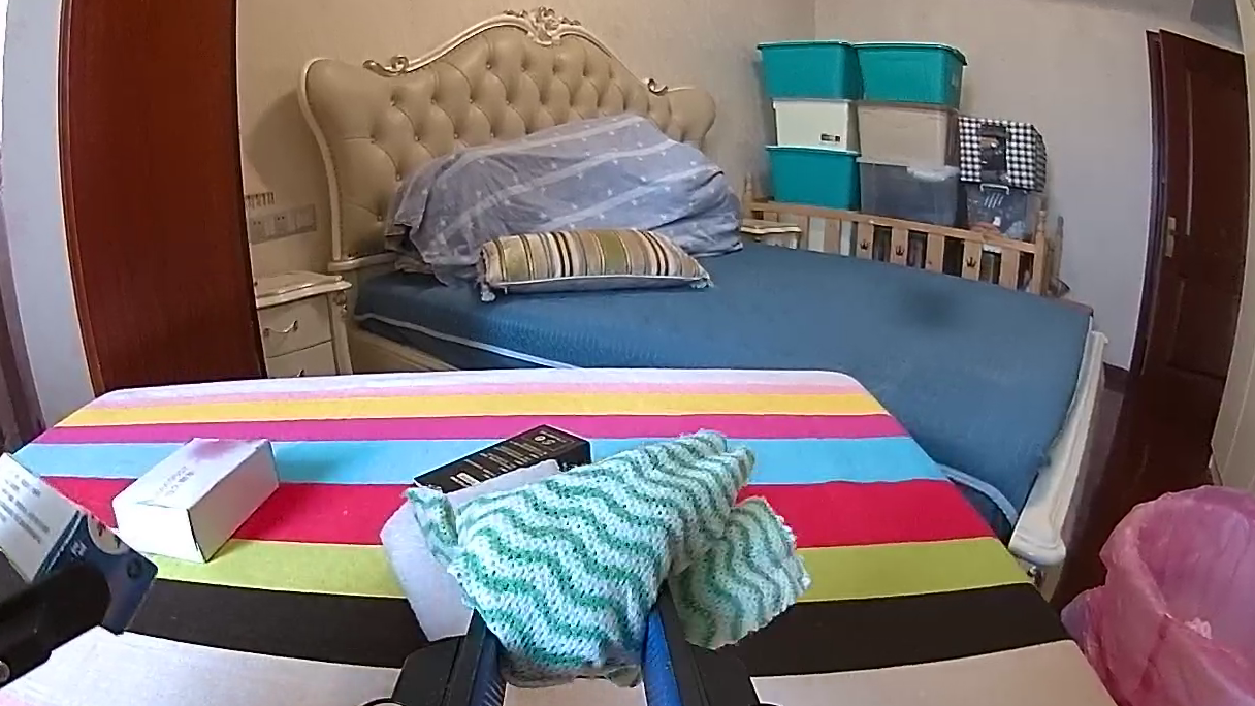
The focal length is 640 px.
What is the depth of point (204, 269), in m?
0.775
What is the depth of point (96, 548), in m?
0.127
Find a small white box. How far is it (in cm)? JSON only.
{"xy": [195, 500], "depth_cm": 30.1}
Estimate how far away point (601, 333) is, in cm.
123.4
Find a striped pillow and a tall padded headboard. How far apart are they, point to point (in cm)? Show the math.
Striped pillow: at (592, 257), depth ≈ 149.8 cm
Tall padded headboard: at (505, 105), depth ≈ 218.6 cm
Gap across the image ≈ 90.1 cm
Depth gap = 218.6 - 149.8 = 68.8 cm
Total distance = √(gap across the image² + depth gap²) = √(90.1² + 68.8²) = 113.4 cm
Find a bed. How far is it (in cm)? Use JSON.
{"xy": [732, 322], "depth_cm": 124.3}
